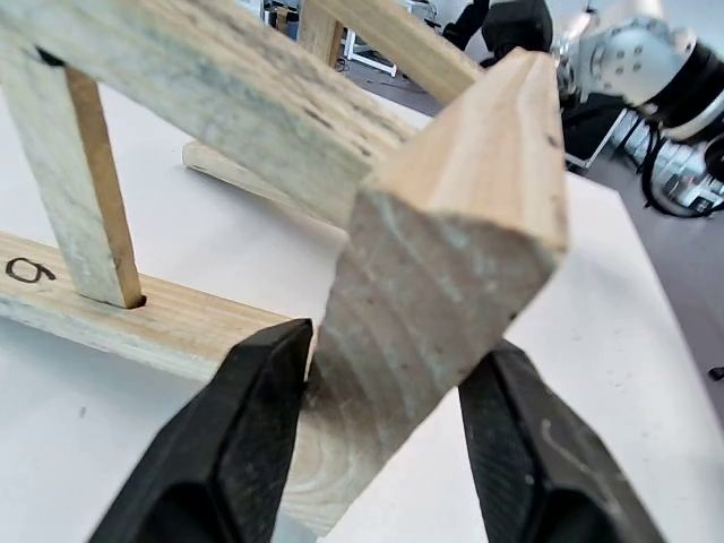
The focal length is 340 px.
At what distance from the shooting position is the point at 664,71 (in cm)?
26.9

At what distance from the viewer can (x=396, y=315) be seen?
0.06 m

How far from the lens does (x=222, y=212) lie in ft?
0.86

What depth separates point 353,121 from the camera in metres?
0.08

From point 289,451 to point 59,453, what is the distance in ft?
0.39

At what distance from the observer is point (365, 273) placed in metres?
0.06

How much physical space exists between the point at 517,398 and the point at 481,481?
0.03 m

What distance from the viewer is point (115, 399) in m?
0.15

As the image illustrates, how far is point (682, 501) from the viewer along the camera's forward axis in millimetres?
202

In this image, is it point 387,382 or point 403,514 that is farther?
point 403,514

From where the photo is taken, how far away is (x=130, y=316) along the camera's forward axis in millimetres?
141

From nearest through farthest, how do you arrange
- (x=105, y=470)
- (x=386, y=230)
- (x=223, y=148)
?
(x=386, y=230)
(x=223, y=148)
(x=105, y=470)

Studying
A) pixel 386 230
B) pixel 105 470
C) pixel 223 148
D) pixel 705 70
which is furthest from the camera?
pixel 705 70

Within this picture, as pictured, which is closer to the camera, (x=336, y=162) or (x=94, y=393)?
(x=336, y=162)

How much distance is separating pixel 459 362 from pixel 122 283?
0.13 metres

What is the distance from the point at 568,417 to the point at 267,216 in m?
0.26

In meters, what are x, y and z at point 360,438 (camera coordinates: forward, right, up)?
(0.084, -0.003, -0.034)

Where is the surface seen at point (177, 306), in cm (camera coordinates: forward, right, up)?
(14.8, -8.4, -0.4)

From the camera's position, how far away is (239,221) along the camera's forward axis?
261 mm

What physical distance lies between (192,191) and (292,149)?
237mm

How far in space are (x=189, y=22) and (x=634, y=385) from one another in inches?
12.90

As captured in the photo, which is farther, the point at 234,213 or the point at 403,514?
the point at 234,213

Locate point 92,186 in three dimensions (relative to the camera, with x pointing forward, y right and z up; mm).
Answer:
(99, -81, 32)
